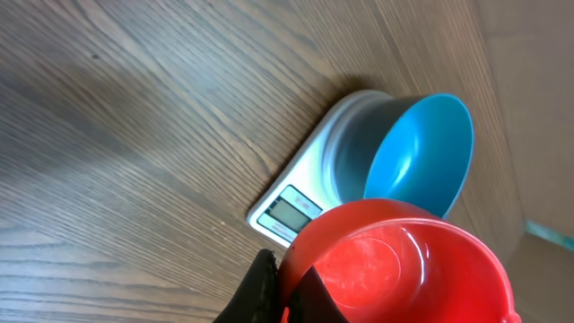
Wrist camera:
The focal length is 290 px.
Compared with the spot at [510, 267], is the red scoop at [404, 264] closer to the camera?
yes

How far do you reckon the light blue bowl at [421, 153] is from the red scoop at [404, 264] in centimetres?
roughly 28.3 cm

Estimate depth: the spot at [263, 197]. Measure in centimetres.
roughly 31.1 cm

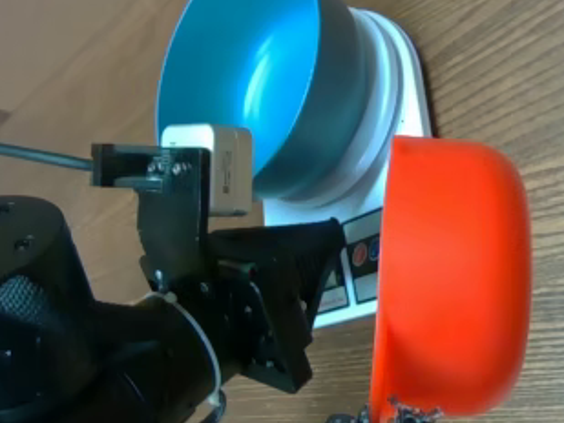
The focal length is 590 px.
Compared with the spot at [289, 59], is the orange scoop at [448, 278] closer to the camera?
yes

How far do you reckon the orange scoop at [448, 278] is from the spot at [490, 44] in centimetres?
roughly 30.5 cm

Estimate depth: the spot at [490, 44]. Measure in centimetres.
roughly 35.7 cm

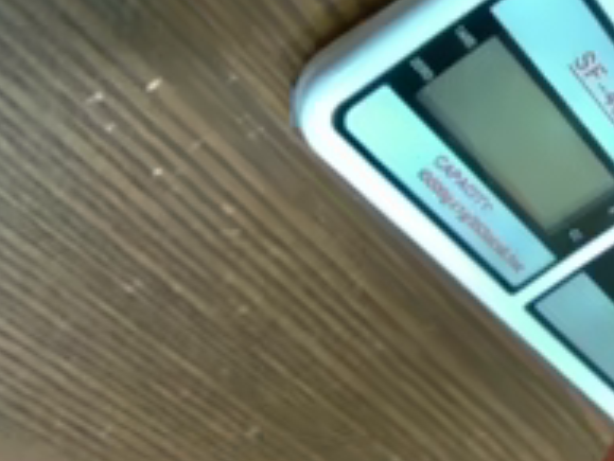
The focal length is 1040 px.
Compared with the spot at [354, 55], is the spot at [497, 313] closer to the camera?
no

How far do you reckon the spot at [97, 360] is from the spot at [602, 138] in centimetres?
roughly 12.1 cm

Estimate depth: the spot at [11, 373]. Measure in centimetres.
roughly 24.5 cm

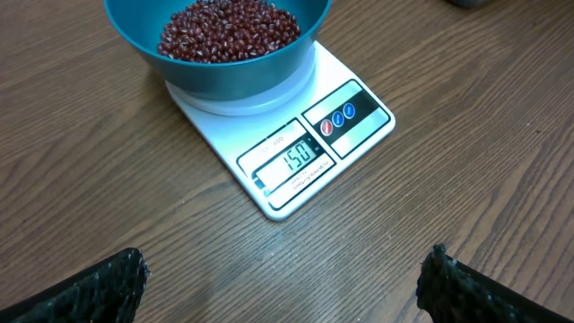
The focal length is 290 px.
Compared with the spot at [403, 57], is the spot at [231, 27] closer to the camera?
yes

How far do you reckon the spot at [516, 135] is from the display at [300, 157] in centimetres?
roughly 22.1 cm

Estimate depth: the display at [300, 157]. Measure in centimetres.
roughly 24.9 cm

